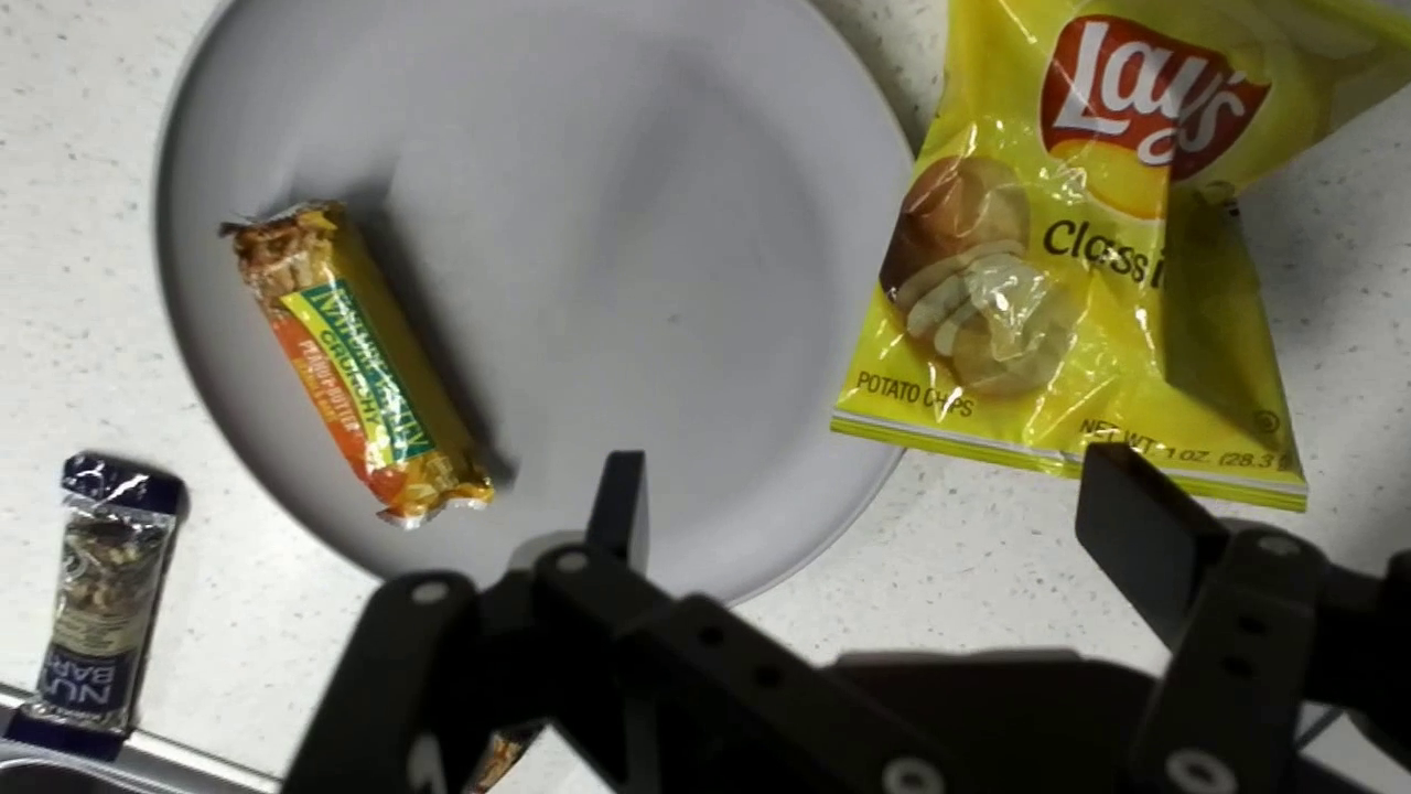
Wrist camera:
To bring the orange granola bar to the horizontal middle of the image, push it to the right.
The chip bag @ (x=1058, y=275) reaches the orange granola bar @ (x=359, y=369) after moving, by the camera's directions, 21 cm left, 2 cm down and 5 cm forward.
